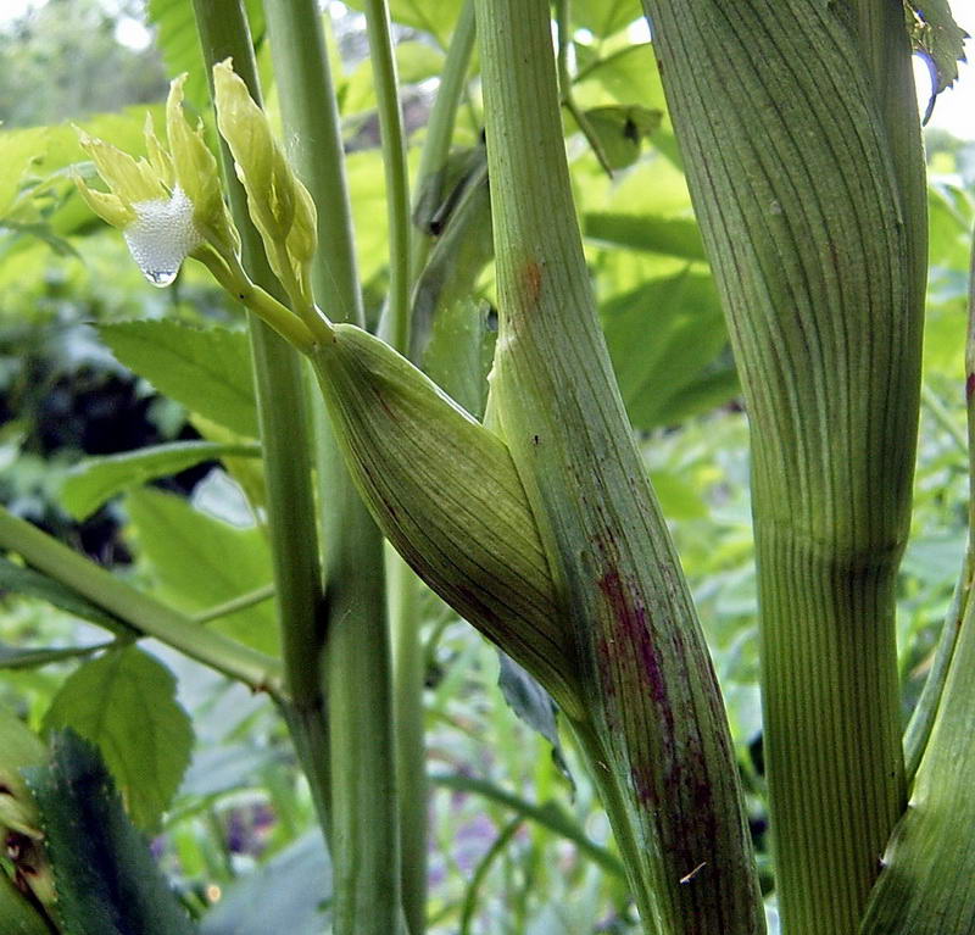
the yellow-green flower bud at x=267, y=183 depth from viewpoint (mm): 216
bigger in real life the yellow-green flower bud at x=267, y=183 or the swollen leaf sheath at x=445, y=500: swollen leaf sheath
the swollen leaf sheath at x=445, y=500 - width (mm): 21
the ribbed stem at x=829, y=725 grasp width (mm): 19
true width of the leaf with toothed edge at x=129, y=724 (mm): 28
